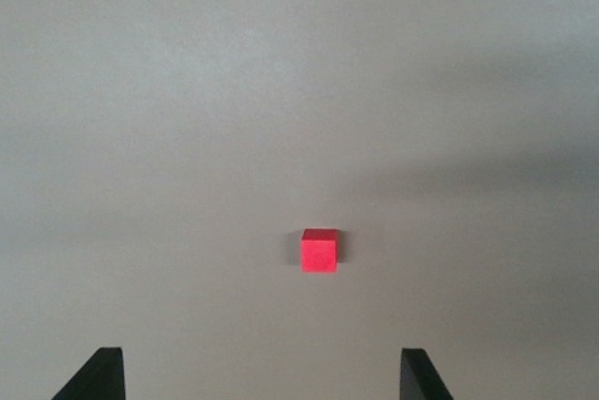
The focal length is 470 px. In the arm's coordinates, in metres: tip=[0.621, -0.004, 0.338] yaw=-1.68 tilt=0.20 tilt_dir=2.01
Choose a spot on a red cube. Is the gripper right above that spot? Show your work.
Red cube: pixel (320, 251)
Going straight down, the gripper lands at: (337, 202)
Gap right in the picture ≈ -0.016 m
Gap up in the picture ≈ -0.045 m
Picture right, in the arm's axes = (cos(yaw), sin(yaw)) = (cos(-1.68), sin(-1.68)) = (-0.109, -0.994)
Picture up, in the arm's axes = (-sin(yaw), cos(yaw)) = (0.994, -0.109)
Move = gap right · picture right + gap up · picture up = -0.016 · (-0.109, -0.994) + (-0.045) · (0.994, -0.109) = (-0.043, 0.021) m
New position = tip + move = (0.621, -0.004) + (-0.043, 0.021) = (0.578, 0.017) m
Distance to move = √((-0.043)² + 0.021²) = 0.048 m
Lined up (within 0.02 m)? 0.048 ≥ 0.02, so no
